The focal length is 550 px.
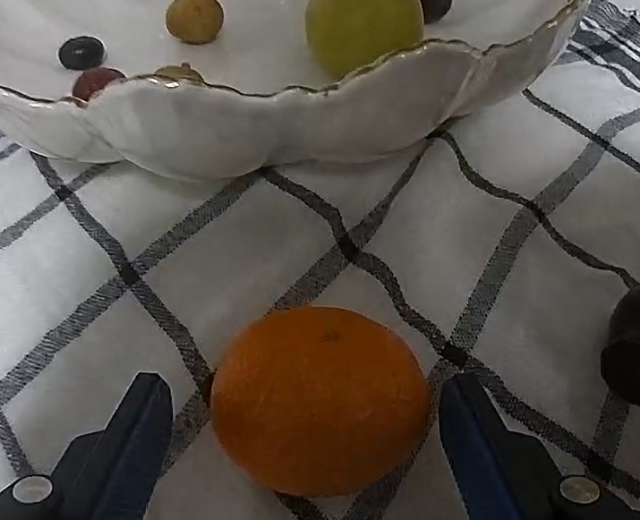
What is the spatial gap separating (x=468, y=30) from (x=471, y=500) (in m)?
0.21

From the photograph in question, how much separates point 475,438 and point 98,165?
17.1 cm

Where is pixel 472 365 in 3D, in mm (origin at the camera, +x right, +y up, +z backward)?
(42, -29, -145)

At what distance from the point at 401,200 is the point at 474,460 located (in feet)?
0.34

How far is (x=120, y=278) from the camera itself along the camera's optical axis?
0.550 feet

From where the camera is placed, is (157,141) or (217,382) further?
(157,141)

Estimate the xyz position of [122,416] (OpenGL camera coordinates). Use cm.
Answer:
(-3.7, -3.0, -9.6)

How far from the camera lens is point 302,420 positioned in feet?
0.34

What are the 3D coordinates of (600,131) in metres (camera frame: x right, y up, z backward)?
(0.119, 0.054, -0.208)

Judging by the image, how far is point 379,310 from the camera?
15.8 centimetres

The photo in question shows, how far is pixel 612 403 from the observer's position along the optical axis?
13.6 cm

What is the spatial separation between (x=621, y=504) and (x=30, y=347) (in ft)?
0.52

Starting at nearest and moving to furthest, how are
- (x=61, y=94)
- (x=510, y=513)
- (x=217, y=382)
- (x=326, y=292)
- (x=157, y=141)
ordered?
(x=510, y=513) < (x=217, y=382) < (x=157, y=141) < (x=326, y=292) < (x=61, y=94)

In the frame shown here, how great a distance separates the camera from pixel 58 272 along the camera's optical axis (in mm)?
170

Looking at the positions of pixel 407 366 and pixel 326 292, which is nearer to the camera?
pixel 407 366

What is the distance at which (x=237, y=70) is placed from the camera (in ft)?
0.75

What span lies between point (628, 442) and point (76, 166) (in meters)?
0.21

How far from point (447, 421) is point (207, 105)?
0.09 m

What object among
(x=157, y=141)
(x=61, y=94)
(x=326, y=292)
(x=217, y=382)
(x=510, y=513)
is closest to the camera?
(x=510, y=513)

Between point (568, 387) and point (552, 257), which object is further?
point (552, 257)

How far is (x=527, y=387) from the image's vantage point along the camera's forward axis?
141mm

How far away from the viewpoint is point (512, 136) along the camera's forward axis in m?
0.20

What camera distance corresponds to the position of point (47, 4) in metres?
0.24
